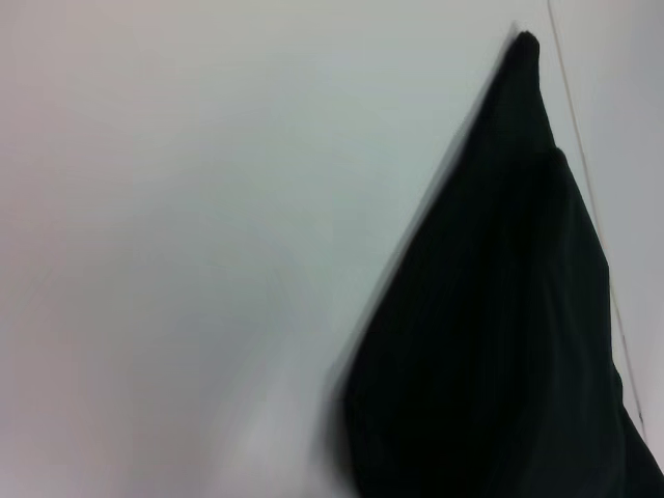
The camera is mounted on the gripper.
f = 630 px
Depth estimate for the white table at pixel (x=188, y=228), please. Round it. About 14 cm.
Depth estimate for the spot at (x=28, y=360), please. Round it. About 11 cm.
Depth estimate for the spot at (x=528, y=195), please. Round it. About 26 cm.
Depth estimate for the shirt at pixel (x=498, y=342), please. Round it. About 21 cm.
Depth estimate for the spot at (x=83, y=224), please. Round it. About 12 cm.
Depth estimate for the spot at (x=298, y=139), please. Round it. About 17 cm.
